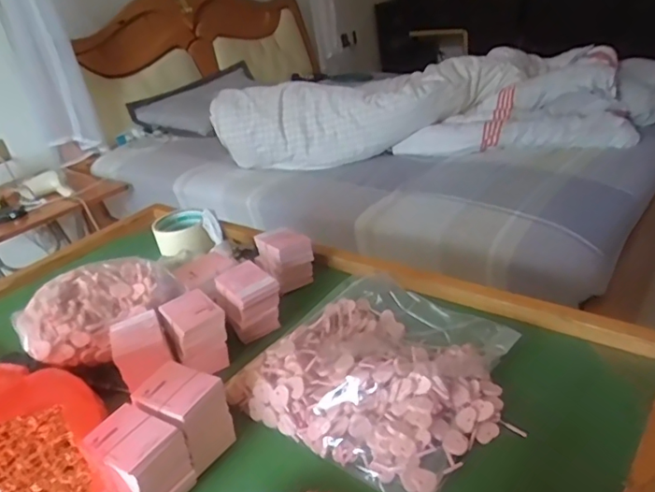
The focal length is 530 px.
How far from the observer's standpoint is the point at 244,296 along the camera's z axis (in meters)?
0.58

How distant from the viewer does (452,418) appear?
1.493 feet

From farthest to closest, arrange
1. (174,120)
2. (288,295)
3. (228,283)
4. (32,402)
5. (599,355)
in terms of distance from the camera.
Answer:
(174,120), (288,295), (228,283), (599,355), (32,402)

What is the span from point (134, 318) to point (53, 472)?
0.16 meters

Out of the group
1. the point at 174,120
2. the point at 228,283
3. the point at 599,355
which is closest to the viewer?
the point at 599,355

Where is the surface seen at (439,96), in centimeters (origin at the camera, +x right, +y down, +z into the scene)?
(30.4, -40.3, 142.8)

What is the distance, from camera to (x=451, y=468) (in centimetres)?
41.7

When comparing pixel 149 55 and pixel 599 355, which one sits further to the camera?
pixel 149 55

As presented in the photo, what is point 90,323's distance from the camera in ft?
1.88

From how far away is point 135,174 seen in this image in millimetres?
1808

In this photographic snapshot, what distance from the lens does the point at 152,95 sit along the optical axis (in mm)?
2071

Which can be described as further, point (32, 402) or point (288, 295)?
point (288, 295)

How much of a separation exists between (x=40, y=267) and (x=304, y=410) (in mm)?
566

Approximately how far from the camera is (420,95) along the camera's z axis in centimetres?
140.6

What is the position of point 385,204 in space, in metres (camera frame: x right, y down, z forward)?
(0.141, -0.100, 1.280)

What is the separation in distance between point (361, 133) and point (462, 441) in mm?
1090

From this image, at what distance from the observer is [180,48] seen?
213.5 cm

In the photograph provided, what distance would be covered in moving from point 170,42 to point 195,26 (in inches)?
5.20

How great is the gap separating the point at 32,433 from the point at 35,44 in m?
1.63

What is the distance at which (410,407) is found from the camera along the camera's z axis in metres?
0.44

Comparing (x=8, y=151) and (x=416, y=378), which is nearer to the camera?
(x=416, y=378)

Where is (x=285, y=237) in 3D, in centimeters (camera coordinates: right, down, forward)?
(-5.2, -1.1, 66.7)

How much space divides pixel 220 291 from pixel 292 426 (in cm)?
20.0
